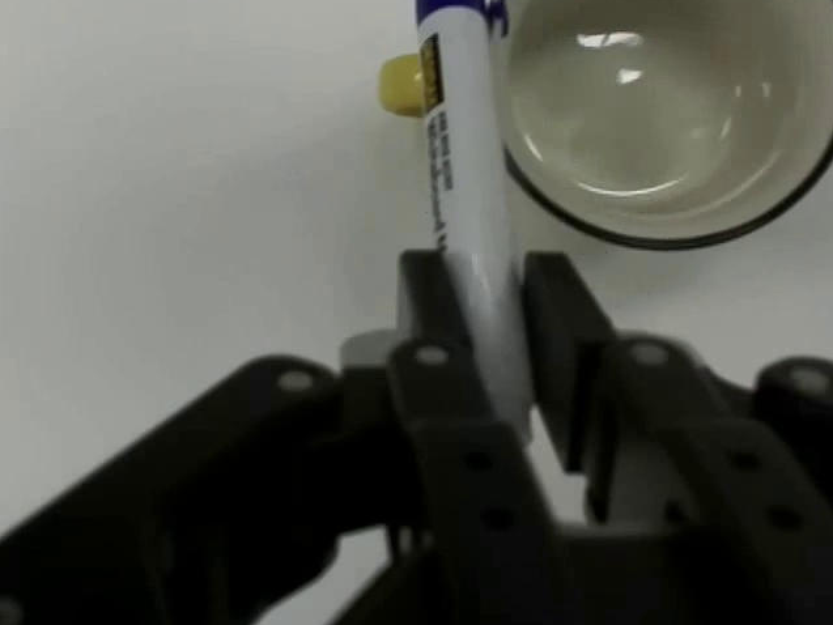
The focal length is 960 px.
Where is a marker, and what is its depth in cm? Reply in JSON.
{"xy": [460, 7], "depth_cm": 19.5}
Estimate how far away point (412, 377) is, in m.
0.124
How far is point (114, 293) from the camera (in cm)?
37.1
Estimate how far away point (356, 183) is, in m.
0.353
